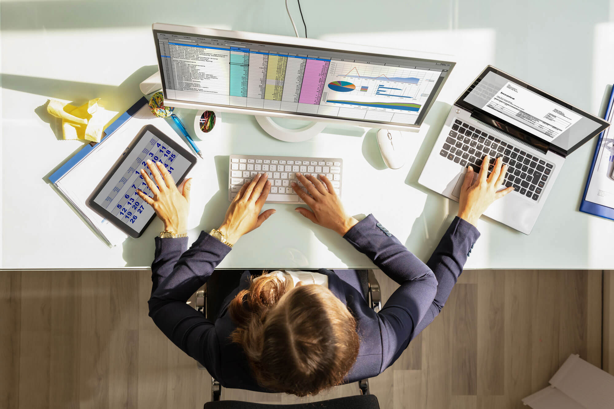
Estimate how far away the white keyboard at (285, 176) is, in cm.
107.2
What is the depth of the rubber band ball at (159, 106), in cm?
100.8
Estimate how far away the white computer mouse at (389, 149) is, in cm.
107.4
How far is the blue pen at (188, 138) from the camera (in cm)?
105.2
